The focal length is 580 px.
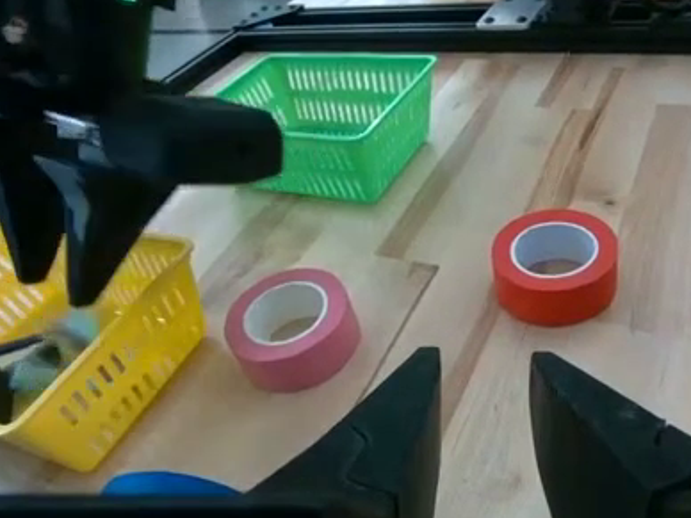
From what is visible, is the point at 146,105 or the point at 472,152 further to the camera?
the point at 472,152

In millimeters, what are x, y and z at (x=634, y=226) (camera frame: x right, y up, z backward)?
(160, 18, -300)

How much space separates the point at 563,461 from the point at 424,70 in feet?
1.125

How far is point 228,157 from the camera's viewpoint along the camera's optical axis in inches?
8.70

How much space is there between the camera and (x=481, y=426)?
0.236m

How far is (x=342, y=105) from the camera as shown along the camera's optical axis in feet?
1.489

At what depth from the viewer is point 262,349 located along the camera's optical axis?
272 mm

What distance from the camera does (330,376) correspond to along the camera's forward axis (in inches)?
10.97

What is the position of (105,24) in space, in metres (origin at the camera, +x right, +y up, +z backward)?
(-0.088, 0.088, -0.233)

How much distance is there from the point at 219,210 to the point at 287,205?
0.166ft

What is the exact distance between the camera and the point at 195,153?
8.20 inches

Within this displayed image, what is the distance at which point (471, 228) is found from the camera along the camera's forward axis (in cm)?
33.6

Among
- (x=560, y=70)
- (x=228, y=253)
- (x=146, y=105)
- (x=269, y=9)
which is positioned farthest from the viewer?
(x=269, y=9)

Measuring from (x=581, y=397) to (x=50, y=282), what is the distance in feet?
1.210

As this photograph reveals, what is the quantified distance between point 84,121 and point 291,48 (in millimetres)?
436

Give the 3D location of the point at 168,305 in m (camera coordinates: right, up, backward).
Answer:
(-0.082, -0.022, -0.286)

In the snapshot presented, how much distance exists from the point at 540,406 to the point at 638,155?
12.39 inches

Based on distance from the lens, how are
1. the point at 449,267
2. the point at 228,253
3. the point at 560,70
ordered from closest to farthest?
the point at 449,267 < the point at 228,253 < the point at 560,70

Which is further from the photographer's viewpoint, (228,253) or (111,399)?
(228,253)

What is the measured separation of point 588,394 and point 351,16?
0.625 metres

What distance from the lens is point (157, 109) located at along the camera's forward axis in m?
0.212

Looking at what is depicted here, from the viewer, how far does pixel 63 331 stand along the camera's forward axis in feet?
1.128

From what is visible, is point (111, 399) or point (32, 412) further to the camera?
point (111, 399)
